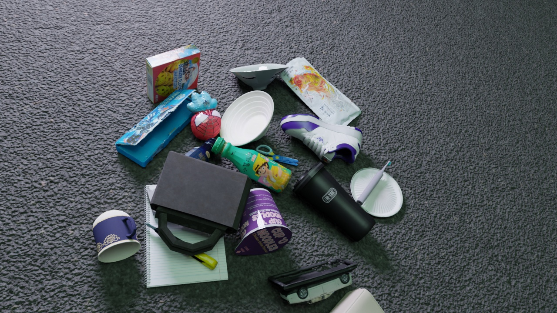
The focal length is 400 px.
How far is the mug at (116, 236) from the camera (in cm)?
84.6
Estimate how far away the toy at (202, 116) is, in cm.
106.9
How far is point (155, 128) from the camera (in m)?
0.992
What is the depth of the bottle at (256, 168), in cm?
102.1
